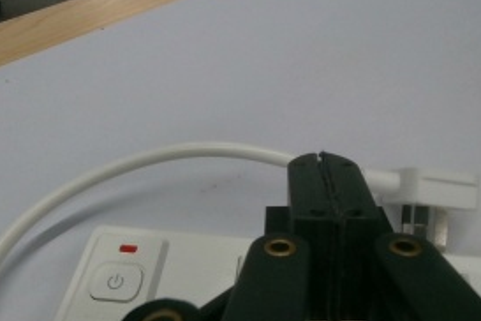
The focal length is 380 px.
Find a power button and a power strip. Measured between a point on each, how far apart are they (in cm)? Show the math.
Power button: pixel (117, 277), depth ~ 14.1 cm
Power strip: pixel (141, 265), depth ~ 14.5 cm
Offset across the image ~ 0.9 cm
Depth offset = 14.5 - 14.1 = 0.4 cm
Distance = sqrt(offset across the image**2 + depth offset**2) = sqrt(0.9**2 + 0.4**2) = 1.0 cm
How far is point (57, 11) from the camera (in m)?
0.34
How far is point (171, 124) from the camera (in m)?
0.23
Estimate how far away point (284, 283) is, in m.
0.05
